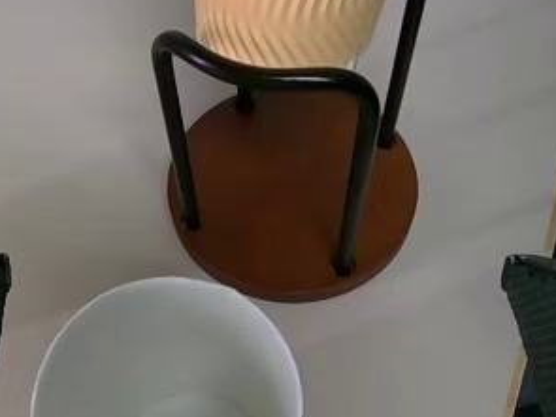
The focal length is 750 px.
Point (93, 95) closer than 54 cm to the lens? True or false?
true
Quick one: point (347, 221) or point (125, 142), which is farther out from the camera?
point (125, 142)
What distance separates the reddish-brown disc at (289, 197) from the camera? (in cm) Digits only.
31.7
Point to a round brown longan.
not in view
